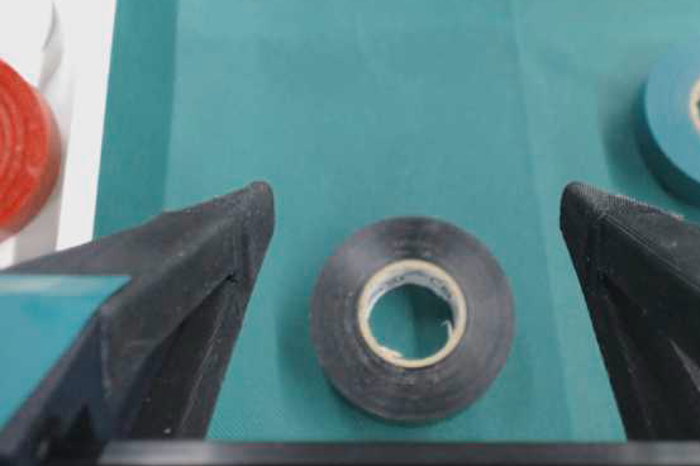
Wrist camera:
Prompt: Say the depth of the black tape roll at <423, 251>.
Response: Depth: 28.5 cm.

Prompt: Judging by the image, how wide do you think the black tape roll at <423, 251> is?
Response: Something like 6.9 cm.

